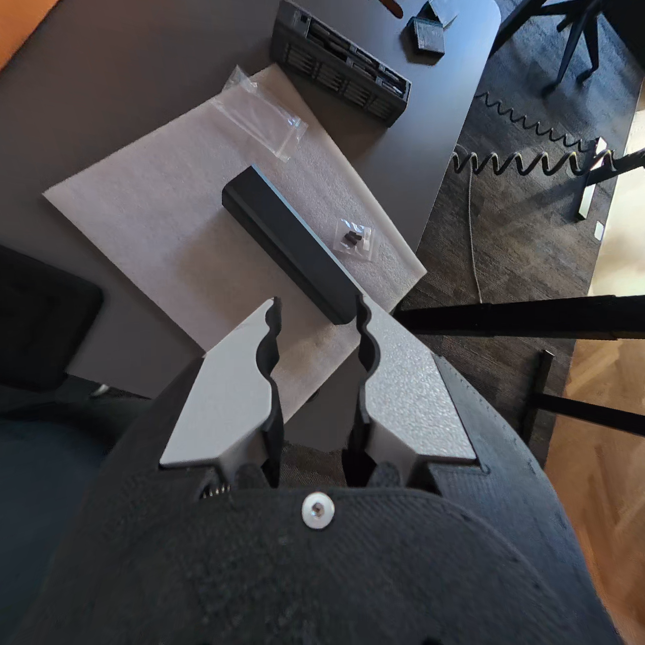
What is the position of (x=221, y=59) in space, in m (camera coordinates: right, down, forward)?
(-0.110, -0.286, 0.295)

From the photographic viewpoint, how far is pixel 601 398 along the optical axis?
172.2 centimetres

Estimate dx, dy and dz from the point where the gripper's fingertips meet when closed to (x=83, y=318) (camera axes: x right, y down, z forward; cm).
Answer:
(-20.6, 1.0, 8.2)

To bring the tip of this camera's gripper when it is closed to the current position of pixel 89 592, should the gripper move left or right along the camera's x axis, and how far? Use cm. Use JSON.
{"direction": "left", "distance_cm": 3.6}

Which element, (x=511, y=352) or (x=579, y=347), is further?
(x=579, y=347)

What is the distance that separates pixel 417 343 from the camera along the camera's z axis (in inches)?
3.91

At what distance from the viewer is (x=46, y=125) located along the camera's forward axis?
9.48 inches

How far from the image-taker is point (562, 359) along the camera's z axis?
1.593m

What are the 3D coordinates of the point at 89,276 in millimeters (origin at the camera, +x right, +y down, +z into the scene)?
(-214, -43, 249)

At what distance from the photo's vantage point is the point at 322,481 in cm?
107.9

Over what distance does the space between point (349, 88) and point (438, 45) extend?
0.191 metres

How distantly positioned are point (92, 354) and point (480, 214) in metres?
1.625

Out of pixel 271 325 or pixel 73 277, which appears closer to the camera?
pixel 271 325

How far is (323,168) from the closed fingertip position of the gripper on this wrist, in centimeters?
24.7

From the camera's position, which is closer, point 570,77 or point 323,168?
point 323,168

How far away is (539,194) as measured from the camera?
1538mm

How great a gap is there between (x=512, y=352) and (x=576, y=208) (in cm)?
103.6

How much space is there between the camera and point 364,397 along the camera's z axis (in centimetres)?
7.8

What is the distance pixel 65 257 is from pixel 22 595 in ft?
0.821

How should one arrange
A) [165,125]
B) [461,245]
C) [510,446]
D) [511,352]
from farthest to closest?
[511,352], [461,245], [165,125], [510,446]

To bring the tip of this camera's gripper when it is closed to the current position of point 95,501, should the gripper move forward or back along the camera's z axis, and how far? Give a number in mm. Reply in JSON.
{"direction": "back", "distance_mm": 98}

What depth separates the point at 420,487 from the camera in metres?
0.065

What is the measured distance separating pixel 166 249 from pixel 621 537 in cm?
301.6

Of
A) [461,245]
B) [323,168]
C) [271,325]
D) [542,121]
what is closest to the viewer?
[271,325]

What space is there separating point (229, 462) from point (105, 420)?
347mm

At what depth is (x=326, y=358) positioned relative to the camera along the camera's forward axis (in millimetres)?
326

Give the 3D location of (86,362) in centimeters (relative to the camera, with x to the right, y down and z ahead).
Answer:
(-21.5, 3.7, 24.7)
